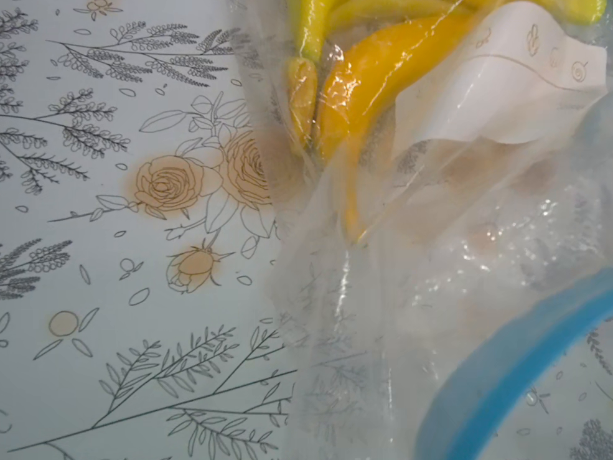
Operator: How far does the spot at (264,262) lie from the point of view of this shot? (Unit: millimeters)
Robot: 203
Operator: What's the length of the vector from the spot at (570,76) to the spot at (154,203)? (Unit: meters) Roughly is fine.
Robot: 0.20
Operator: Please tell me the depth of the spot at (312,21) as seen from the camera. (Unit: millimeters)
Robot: 191
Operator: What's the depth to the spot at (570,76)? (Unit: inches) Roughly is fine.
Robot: 7
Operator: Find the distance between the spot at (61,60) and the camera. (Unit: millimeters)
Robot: 234
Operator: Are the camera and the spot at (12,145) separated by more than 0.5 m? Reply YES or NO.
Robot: NO.
